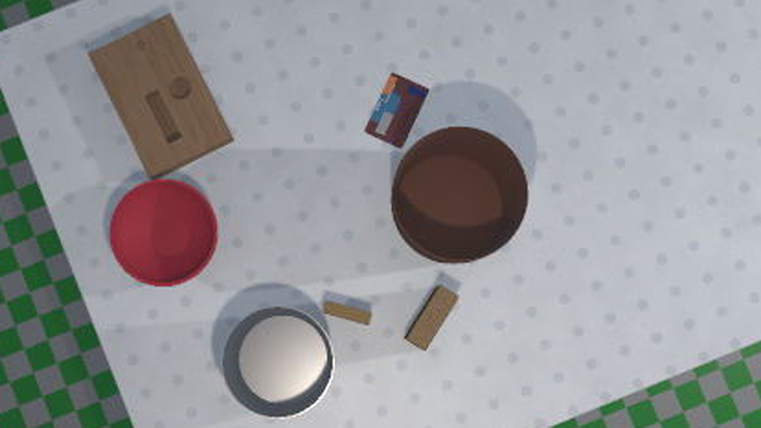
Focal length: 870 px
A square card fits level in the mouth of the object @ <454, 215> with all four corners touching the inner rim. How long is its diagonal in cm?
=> 15 cm
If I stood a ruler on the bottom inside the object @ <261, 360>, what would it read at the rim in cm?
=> 9 cm
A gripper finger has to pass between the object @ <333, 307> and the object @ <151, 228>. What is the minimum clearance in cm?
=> 15 cm
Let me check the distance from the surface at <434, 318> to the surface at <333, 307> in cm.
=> 12 cm
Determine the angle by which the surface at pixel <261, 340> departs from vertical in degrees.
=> 90 deg
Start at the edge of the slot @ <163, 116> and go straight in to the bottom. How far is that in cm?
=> 2 cm
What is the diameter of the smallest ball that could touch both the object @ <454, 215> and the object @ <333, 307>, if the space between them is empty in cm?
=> 9 cm
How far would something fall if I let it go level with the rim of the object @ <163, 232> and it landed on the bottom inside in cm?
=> 4 cm
